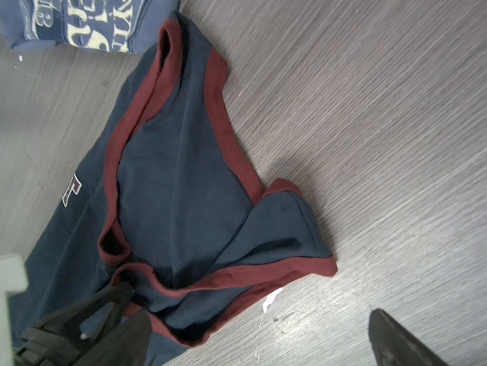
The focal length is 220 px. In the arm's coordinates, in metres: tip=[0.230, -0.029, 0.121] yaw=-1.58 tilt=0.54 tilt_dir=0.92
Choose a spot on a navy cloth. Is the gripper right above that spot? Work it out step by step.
Navy cloth: at (167, 218)
Spot straight below the gripper: (314, 240)
Error right in the picture ≈ -0.169 m
Error up in the picture ≈ -0.006 m, after correcting for the viewing angle (in raw pixels, the point is above the landing spot)
Picture right, in the arm's axes = (cos(yaw), sin(yaw)) = (cos(-1.58), sin(-1.58)) = (-0.009, -1.000)
Picture up, in the arm's axes = (-sin(yaw), cos(yaw)) = (1.000, -0.009)
Move = error right × picture right + error up × picture up = -0.169 × (-0.009, -1.000) + (-0.006) × (1.000, -0.009) = (-0.004, 0.169) m
New position = tip + move = (0.230, -0.029) + (-0.004, 0.169) = (0.226, 0.140) m
Length of the move = √((-0.004)² + 0.169²) = 0.169 m
Lined up (within 0.02 m)? 0.169 ≥ 0.02, so no
